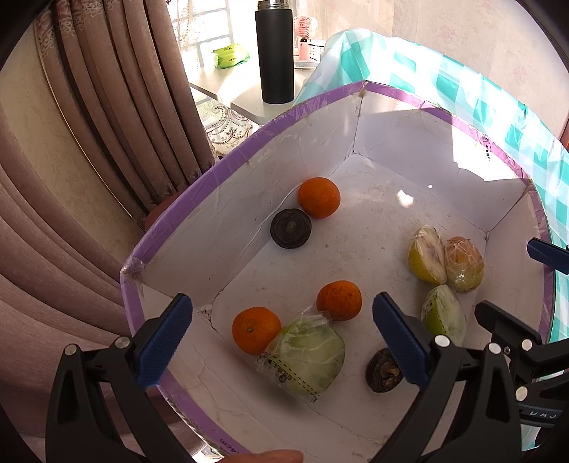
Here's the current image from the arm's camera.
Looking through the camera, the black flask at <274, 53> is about 28.7 cm away.
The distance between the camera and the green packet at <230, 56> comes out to 59.2 cm.
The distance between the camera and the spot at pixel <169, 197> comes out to 68.0 cm.
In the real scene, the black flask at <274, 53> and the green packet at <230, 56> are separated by 48.9 cm, point to point.
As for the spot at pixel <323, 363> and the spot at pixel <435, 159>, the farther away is the spot at pixel <435, 159>.
